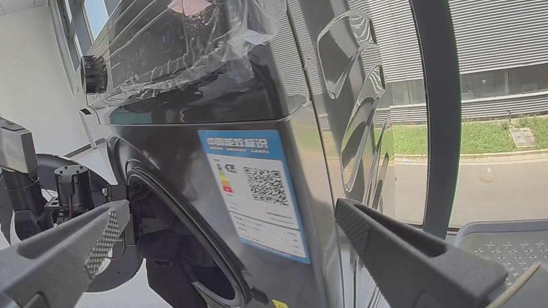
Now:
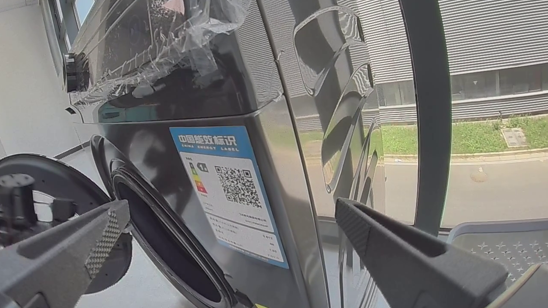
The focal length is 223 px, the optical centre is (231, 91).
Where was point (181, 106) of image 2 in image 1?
[212, 110]
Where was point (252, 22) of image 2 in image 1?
[283, 32]
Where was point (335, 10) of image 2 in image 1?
[350, 16]
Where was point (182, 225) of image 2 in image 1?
[201, 224]
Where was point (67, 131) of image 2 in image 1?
[77, 131]
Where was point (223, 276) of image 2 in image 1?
[239, 274]
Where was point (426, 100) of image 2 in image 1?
[436, 101]
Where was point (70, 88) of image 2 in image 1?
[88, 90]
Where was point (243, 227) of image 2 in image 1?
[267, 225]
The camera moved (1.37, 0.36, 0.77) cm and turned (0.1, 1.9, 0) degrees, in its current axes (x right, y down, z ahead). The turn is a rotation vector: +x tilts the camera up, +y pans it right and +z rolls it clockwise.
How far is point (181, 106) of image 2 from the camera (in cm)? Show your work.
Same point in image 1: (212, 110)
Lens distortion: small
Corrected for the turn = (212, 110) rotated by (-0.1, -1.9, 0) degrees = (205, 110)
Disparity in x = 205 - 181 = 24 px
Pixels from centre = 205 - 231 = -26 px
Depth = (focal length * move right - pixels from centre * move ahead) / disparity = (223 * 1.37 - (-26) * 0.77) / 24 = (305.51 - (-20.02)) / 24 = 325.53 / 24 = 13.6 cm
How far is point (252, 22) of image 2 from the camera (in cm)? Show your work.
Same point in image 1: (283, 32)
Lens distortion: small
Corrected for the turn = (283, 32) rotated by (-0.1, -1.9, 0) degrees = (275, 33)
Disparity in x = 275 - 252 = 23 px
Pixels from centre = 275 - 231 = 44 px
Depth = (focal length * move right - pixels from centre * move ahead) / disparity = (223 * 1.37 - 44 * 0.77) / 23 = (305.51 - 33.88) / 23 = 271.63 / 23 = 11.8 cm
